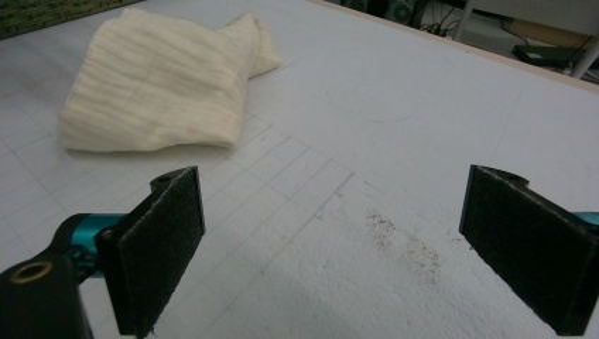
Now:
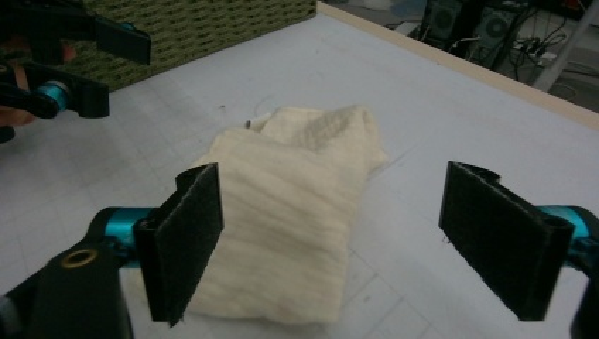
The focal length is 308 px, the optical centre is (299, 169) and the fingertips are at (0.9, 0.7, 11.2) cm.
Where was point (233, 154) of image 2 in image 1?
[139, 17]
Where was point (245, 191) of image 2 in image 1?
[151, 41]
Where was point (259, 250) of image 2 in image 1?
[168, 95]
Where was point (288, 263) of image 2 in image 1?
[193, 102]
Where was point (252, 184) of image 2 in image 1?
[156, 36]
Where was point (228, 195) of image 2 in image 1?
[136, 45]
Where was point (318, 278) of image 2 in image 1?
[217, 109]
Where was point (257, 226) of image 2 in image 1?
[163, 71]
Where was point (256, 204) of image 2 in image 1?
[161, 52]
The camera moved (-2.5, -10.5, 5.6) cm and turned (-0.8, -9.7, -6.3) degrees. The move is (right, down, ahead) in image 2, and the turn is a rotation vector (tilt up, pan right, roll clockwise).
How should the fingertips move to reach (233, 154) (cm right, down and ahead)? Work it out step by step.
In image 1: (139, 17)
Lens distortion: small
Without the rotation = (139, 17) rotated by (0.8, 9.7, 6.3) degrees = (216, 9)
Shift in y = 9 - 154 = -145 px
Pixels from centre = 9 - 169 = -160 px
Depth = (focal length * move down - pixels from centre * move ahead) / shift = (308 * (-10.5) - (-160) * 5.6) / (-145) = (-3234 - (-896)) / (-145) = -2338 / (-145) = 16.1 cm
Right of the camera = (x - centre x) * depth / focal length = (233 - 299) * 16.1 / 308 = -3.5 cm
Down from the camera = (y - centre y) * depth / focal length = (154 - 169) * 16.1 / 308 = -0.8 cm
From the fingertips = (right, down, depth) - fingertips = (-3.5, -0.8, 16.1) - (0.9, 0.7, 11.2) = (-4.4, -1.5, 4.9) cm
Is that point where the fingertips would close? no
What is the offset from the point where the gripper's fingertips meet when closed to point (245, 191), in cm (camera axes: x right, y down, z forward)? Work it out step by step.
In image 1: (151, 41)
Lens distortion: small
Without the rotation = (151, 41) rotated by (0.8, 9.7, 6.3) degrees = (224, 32)
Shift in y = 32 - 191 = -159 px
Pixels from centre = 32 - 169 = -137 px
Depth = (focal length * move down - pixels from centre * move ahead) / shift = (308 * (-10.5) - (-137) * 5.6) / (-159) = (-3234 - (-767.2)) / (-159) = -2466.8 / (-159) = 15.5 cm
Right of the camera = (x - centre x) * depth / focal length = (245 - 299) * 15.5 / 308 = -2.7 cm
Down from the camera = (y - centre y) * depth / focal length = (191 - 169) * 15.5 / 308 = 1.1 cm
From the fingertips = (right, down, depth) - fingertips = (-2.7, 1.1, 15.5) - (0.9, 0.7, 11.2) = (-3.6, 0.4, 4.3) cm
Is that point where the fingertips would close? no
